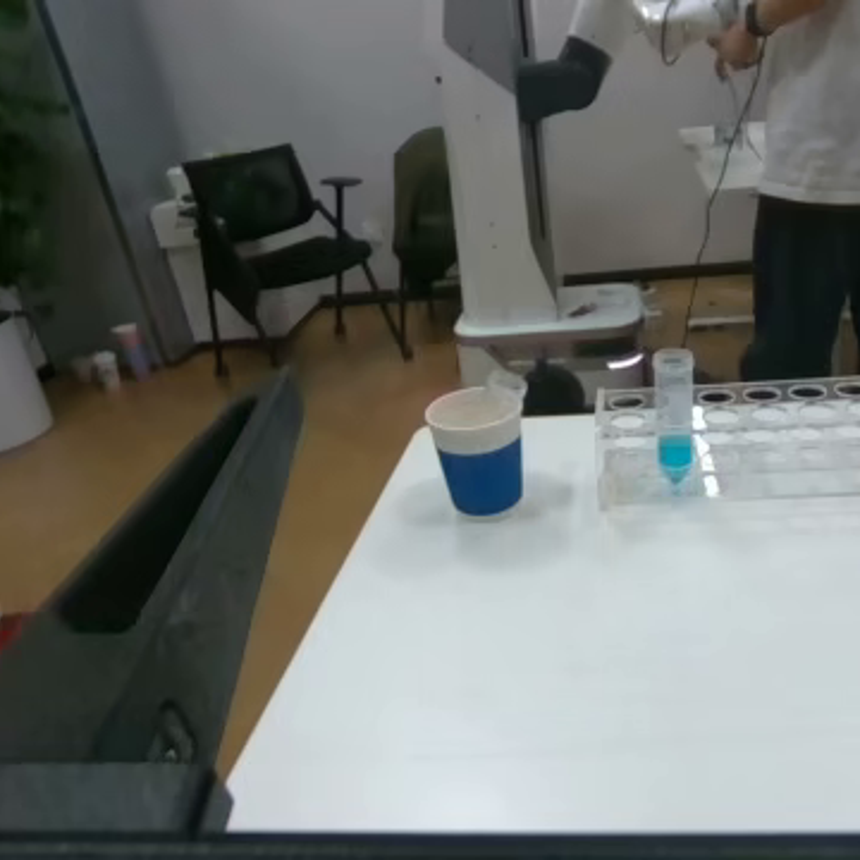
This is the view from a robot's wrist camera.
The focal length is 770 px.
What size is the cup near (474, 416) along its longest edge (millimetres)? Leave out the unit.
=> 104
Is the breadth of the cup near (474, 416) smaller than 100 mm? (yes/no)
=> yes
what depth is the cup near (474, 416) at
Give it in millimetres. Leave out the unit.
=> 634
